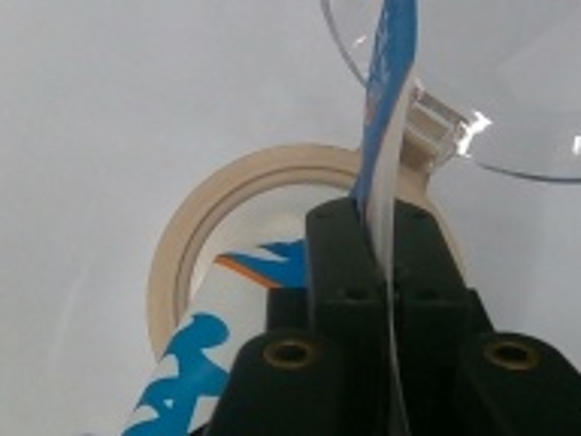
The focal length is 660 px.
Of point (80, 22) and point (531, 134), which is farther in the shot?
point (80, 22)

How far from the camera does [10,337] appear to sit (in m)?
0.24

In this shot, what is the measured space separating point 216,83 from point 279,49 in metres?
0.03

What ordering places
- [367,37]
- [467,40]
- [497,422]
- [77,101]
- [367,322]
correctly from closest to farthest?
1. [497,422]
2. [367,322]
3. [367,37]
4. [77,101]
5. [467,40]

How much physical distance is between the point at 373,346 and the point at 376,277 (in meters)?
0.01

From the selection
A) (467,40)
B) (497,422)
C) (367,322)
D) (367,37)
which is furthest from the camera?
(467,40)

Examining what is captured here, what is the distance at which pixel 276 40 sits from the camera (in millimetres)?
274

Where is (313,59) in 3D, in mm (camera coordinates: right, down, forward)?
(10, -65, 275)

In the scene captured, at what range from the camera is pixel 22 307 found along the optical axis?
0.24 meters

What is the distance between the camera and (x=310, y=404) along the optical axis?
6.7cm

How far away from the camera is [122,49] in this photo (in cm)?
26.4

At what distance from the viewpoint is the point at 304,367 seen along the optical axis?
0.07 meters

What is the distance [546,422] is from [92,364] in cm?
20.3

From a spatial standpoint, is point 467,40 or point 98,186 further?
point 467,40

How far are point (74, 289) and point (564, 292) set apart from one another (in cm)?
19.6

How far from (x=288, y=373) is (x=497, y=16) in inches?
10.18

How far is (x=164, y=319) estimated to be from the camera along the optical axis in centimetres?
15.5

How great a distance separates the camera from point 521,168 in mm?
146

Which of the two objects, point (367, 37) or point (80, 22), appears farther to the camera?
point (80, 22)

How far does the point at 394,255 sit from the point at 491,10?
0.746ft

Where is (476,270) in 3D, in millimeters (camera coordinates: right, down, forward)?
(76, 22, 264)

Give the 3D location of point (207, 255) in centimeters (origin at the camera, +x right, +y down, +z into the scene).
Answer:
(-2.0, 1.0, 16.2)

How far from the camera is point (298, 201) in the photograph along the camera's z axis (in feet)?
0.56
